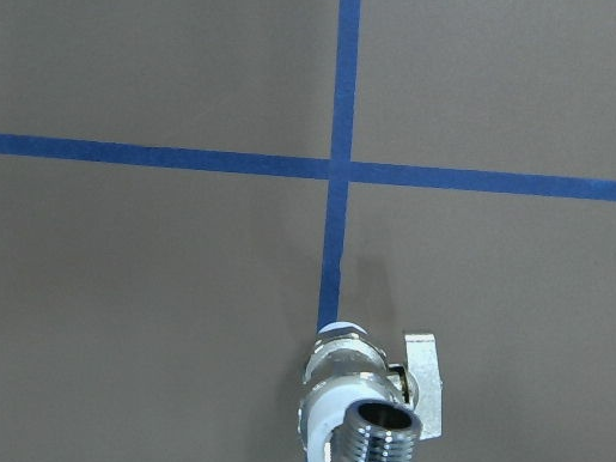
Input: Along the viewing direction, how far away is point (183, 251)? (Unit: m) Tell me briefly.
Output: Somewhere near 0.283 metres.
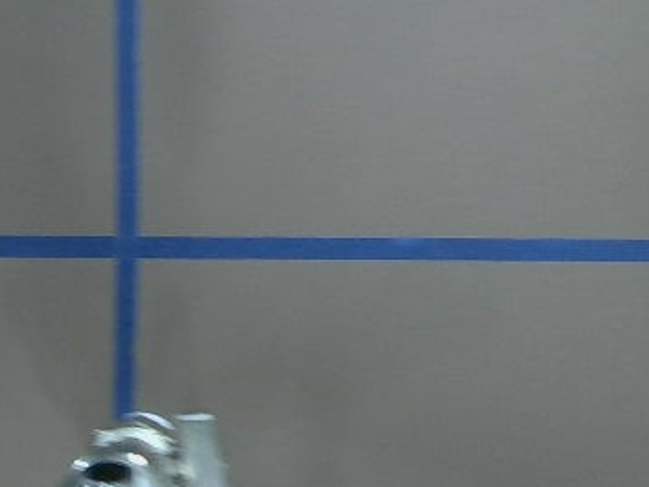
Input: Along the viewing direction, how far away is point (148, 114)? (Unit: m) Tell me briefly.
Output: Somewhere near 0.376 metres.
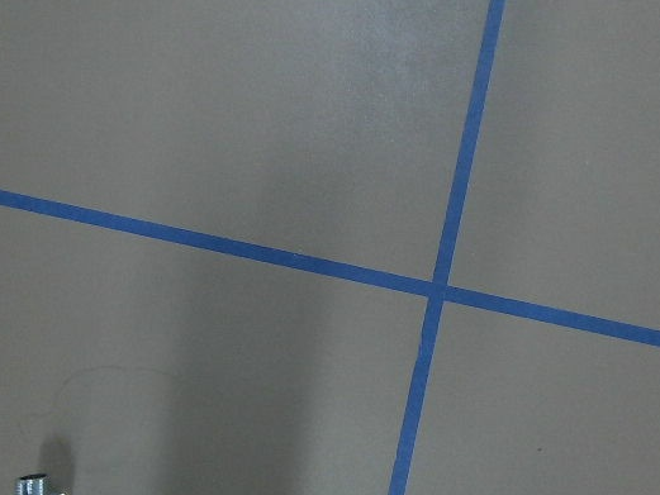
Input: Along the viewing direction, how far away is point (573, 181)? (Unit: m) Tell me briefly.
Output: Somewhere near 0.398 metres.
